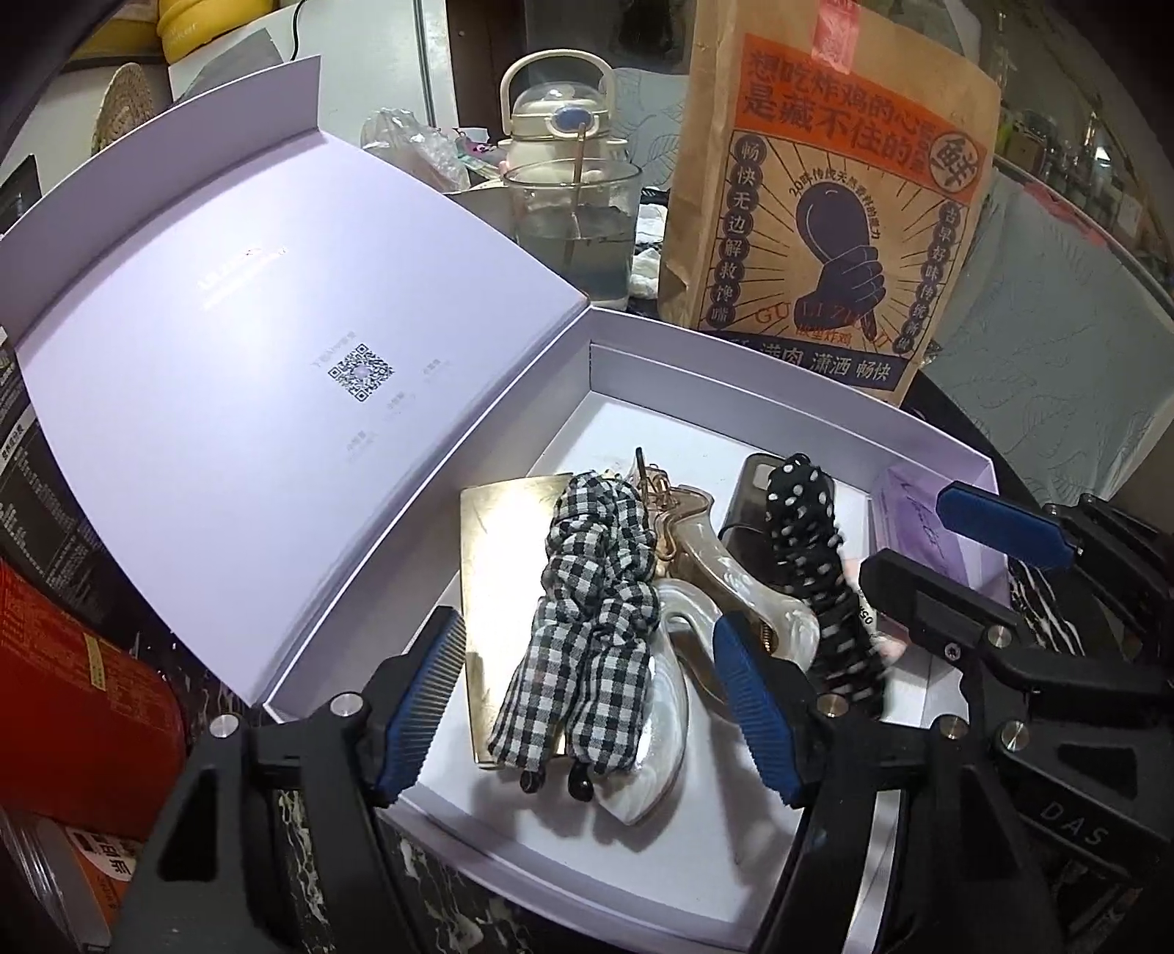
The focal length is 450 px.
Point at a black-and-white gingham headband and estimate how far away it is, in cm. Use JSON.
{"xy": [588, 624], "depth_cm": 11.3}
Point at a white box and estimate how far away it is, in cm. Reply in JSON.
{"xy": [783, 398], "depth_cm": 19.5}
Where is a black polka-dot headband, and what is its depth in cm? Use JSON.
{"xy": [822, 573], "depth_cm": 12.8}
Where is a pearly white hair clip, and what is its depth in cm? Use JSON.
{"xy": [664, 722], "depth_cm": 11.5}
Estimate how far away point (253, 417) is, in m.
0.120
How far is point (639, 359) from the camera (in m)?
0.217
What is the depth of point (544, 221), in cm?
26.2
